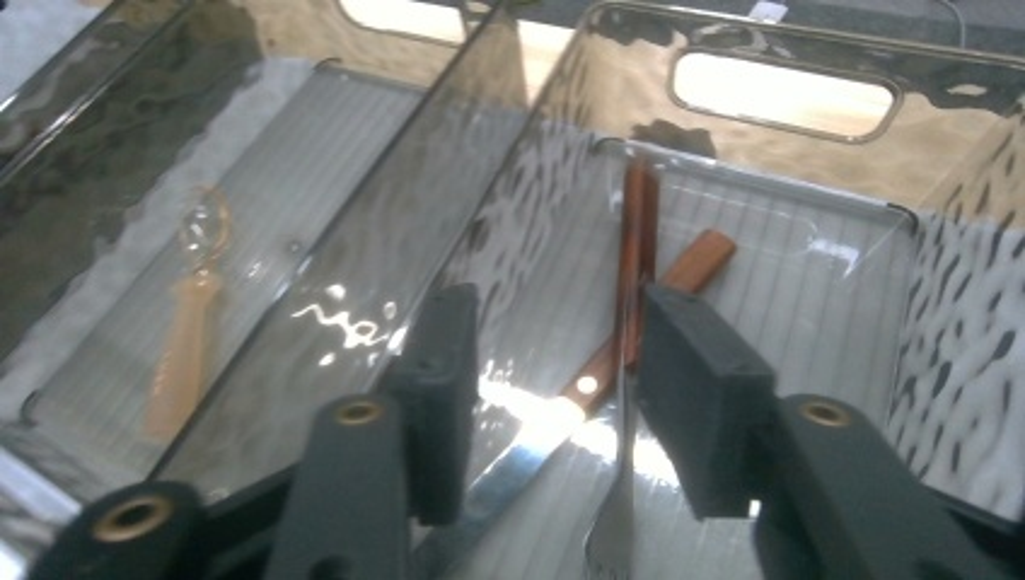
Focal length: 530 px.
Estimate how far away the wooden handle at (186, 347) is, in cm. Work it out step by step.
Physical size ≈ 7.9 cm
Endpoints: (165, 442), (204, 274)
Apparent size = sqrt((204 - 165)^2 + (442 - 274)^2) = 172 px
Distance = focal length * physical size / apparent size = 530 * 7.9 / 172 = 24.3 cm
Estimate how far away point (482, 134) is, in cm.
24.5
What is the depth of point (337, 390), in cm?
20.9
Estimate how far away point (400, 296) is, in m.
0.228
